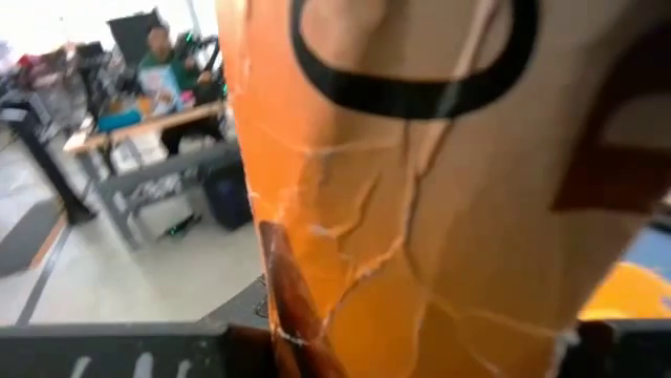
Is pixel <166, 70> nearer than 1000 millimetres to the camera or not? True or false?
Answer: False
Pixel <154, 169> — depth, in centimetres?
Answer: It's about 232.5 centimetres away.
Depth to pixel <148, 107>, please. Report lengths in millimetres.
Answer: Looks like 2331 millimetres.
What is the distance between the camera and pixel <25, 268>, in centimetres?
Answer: Estimated at 229.1 centimetres.
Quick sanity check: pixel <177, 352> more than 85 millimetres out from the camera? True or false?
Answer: False
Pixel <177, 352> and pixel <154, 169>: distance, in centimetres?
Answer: Estimated: 261.4 centimetres.
